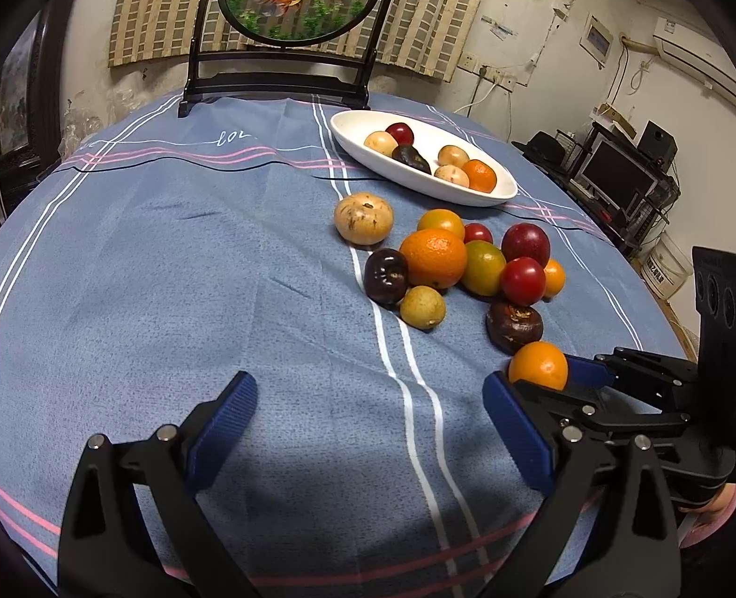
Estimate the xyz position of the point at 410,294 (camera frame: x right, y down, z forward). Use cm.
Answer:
(2.4, -0.3, 16.1)

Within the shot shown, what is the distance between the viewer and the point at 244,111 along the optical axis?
0.36m

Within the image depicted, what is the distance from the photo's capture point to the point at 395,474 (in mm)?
104

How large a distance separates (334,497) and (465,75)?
1.46 m

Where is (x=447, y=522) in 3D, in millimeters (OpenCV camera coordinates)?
(33, 92, 89)

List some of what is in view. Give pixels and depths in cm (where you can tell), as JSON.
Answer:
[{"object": "blue striped cloth", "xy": [181, 276], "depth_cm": 14.5}, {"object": "white oval dish", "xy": [369, 149]}]

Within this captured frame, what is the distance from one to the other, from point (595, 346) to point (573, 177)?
164.1 cm

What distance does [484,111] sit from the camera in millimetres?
1100

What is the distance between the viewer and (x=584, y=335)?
20.4 centimetres

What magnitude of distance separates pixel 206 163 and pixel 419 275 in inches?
9.28

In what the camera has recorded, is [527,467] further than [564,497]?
Yes

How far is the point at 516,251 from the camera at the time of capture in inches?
7.16

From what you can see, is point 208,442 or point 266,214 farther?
point 266,214

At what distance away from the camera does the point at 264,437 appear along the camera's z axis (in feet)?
0.34

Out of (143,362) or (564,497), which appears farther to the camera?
(143,362)

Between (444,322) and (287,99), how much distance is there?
20.63 inches

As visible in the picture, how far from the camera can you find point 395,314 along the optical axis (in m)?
0.17

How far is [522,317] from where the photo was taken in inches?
6.62
